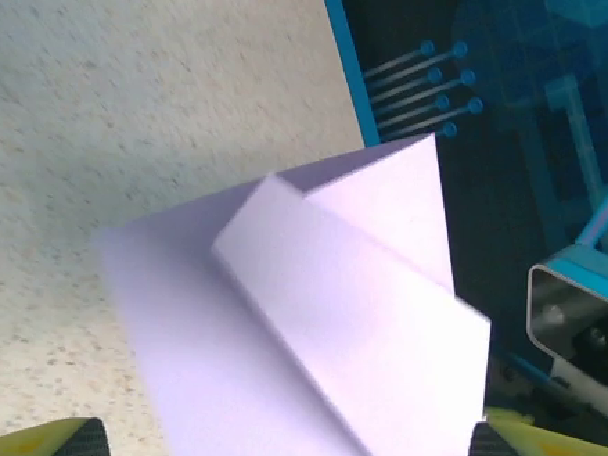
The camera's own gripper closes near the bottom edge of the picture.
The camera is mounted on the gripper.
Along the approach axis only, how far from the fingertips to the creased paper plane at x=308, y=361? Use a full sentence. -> Along the gripper's pointing direction, the creased paper plane at x=308, y=361 lies ahead of the fingertips by 4.5cm.
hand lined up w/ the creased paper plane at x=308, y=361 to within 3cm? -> Yes.
